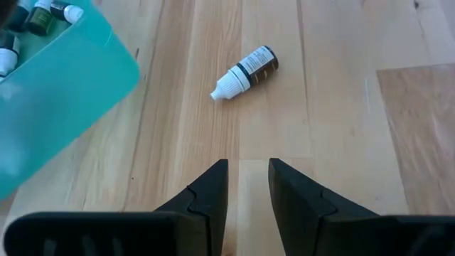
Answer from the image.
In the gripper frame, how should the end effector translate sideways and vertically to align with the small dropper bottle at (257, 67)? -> right by 0.007 m and up by 0.043 m
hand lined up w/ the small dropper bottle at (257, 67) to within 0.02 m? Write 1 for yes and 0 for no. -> 0
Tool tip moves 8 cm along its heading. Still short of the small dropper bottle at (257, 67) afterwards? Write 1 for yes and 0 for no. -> 0
